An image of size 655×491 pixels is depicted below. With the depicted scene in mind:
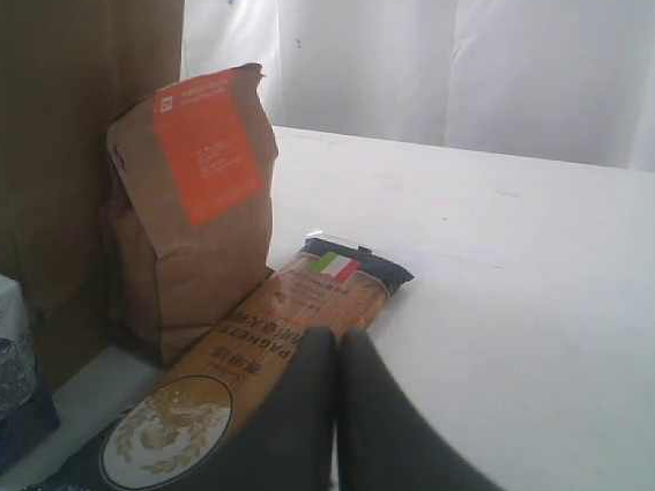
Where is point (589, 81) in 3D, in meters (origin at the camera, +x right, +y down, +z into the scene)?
(0.329, -0.206, 0.708)

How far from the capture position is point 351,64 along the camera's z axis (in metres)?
0.803

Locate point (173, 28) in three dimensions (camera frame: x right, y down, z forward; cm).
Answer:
(-8.9, -12.6, 32.7)

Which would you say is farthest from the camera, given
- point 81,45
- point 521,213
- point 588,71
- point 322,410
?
point 588,71

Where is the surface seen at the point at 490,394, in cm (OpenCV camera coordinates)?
(10.2, 9.3, 35.9)

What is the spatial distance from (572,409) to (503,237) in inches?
8.33

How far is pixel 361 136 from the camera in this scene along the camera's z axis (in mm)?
845

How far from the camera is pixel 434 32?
2.447 feet

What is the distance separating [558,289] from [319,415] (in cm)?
41.8

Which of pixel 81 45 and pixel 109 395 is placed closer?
pixel 81 45

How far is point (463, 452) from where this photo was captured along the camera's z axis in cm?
7.1

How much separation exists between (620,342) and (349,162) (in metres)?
0.387

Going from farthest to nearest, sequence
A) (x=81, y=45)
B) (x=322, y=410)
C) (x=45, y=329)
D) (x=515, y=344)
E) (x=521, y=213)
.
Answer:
1. (x=521, y=213)
2. (x=515, y=344)
3. (x=45, y=329)
4. (x=81, y=45)
5. (x=322, y=410)

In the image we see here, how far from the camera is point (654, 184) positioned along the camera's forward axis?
623 mm

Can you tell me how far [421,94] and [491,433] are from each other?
560mm

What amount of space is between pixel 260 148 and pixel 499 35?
1.560 ft

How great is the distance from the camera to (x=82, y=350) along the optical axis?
365mm

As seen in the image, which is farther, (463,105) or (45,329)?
(463,105)

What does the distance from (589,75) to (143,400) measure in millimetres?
652

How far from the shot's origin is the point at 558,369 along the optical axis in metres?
0.378

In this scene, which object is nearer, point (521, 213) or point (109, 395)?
point (109, 395)

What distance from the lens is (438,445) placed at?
0.243 feet

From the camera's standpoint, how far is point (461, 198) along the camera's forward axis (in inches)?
23.81
